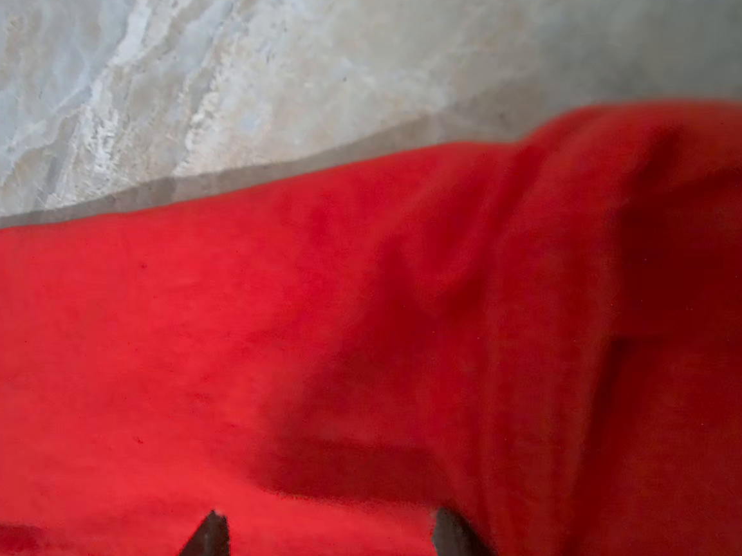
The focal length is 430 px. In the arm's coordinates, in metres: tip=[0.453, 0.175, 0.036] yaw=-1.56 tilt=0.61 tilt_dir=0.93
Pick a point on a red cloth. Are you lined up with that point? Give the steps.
Red cloth: pixel (55, 444)
Where the gripper would land if lowered straight down: (355, 502)
Gap right in the image ≈ -0.122 m
Gap up in the image ≈ -0.012 m (measured in the arm's xy plane; from this camera angle, the point appears above the landing spot)
Image right, in the arm's axes = (cos(yaw), sin(yaw)) = (cos(-1.56), sin(-1.56)) = (0.011, -1.000)
Image up, in the arm's axes = (-sin(yaw), cos(yaw)) = (1.000, 0.011)
Move = gap right × image right + gap up × image up = -0.122 × (0.011, -1.000) + (-0.012) × (1.000, 0.011) = (-0.013, 0.122) m
New position = tip + move = (0.453, 0.175) + (-0.013, 0.122) = (0.440, 0.297) m
Length of the move = √((-0.013)² + 0.122²) = 0.123 m
Lined up (within 0.02 m)? 0.123 ≥ 0.02, so no
